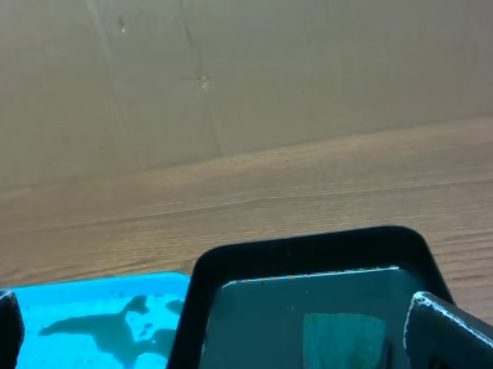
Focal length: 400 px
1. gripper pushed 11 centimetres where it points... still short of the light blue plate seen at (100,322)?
Yep.
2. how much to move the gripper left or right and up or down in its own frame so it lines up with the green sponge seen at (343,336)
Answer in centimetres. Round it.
8 to the right and 14 down
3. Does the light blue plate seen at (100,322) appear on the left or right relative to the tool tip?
left
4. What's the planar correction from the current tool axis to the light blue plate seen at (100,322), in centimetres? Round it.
10 to the left and 22 down
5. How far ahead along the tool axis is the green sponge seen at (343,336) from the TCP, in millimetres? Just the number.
119
